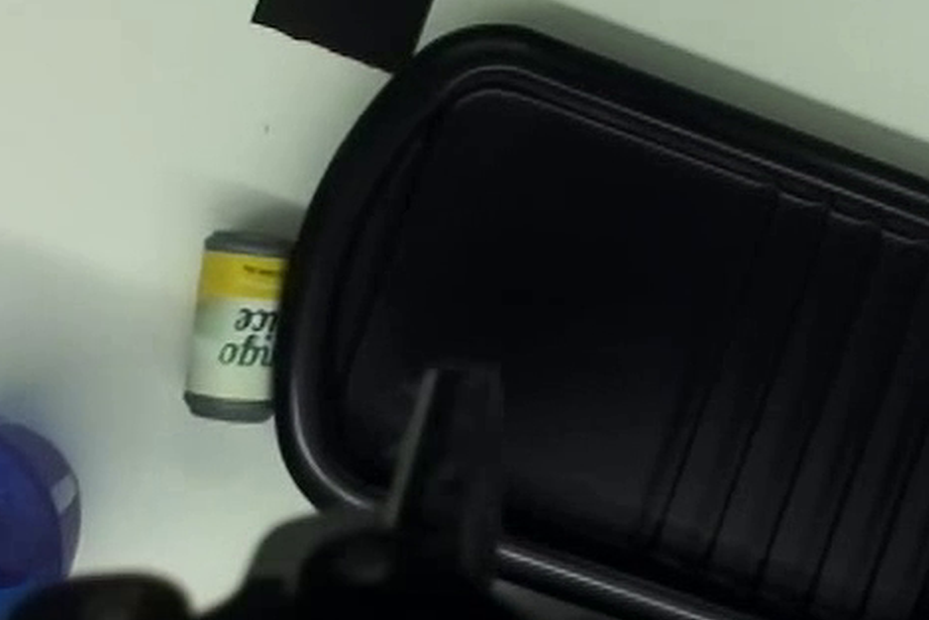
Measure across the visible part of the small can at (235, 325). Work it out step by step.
Physical size ≈ 5.7 cm
Opposite edges: (225, 421), (246, 230)
Apparent size = √((246 − 225)² + (421 − 230)²) = 192 px
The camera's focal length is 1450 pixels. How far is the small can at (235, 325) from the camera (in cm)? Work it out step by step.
Distance = focal length × physical size / apparent size = 1450 × 5.7 / 192 = 43.0 cm
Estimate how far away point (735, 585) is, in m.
0.459
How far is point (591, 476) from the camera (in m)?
0.459
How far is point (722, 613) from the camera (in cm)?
43.1
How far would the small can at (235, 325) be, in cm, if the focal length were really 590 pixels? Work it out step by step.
Distance = focal length × physical size / apparent size = 590 × 5.7 / 192 = 17.5 cm
